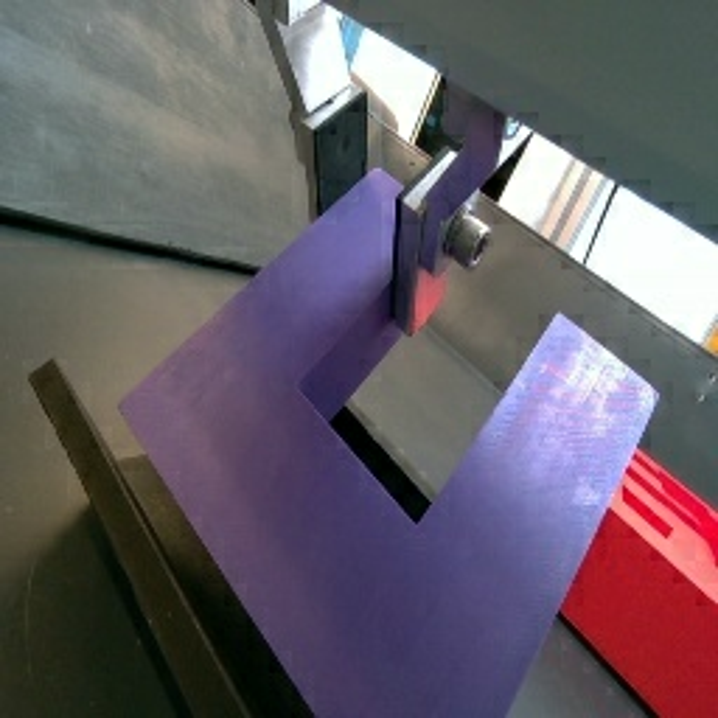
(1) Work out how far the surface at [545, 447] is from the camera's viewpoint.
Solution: 15.1 centimeters
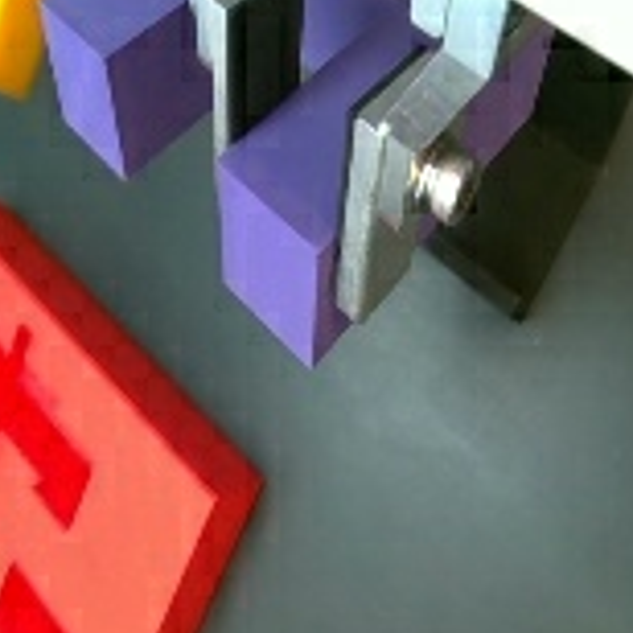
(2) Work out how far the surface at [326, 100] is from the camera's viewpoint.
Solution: 16.8 centimeters
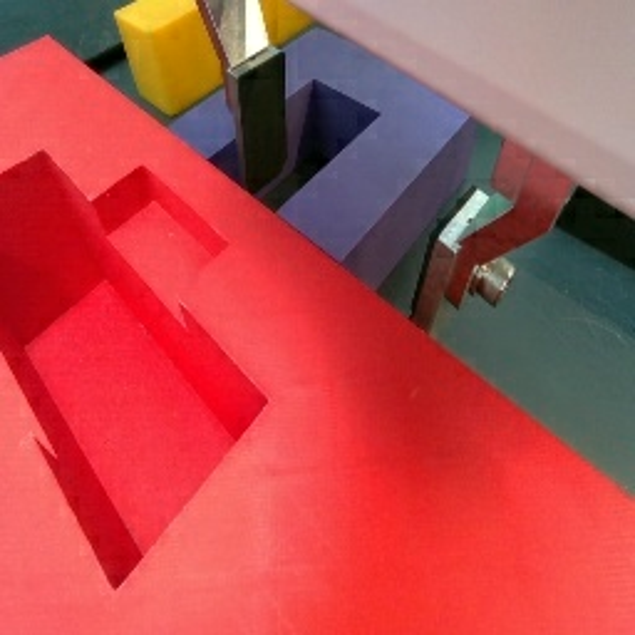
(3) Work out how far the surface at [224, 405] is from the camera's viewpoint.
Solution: 10.8 centimeters
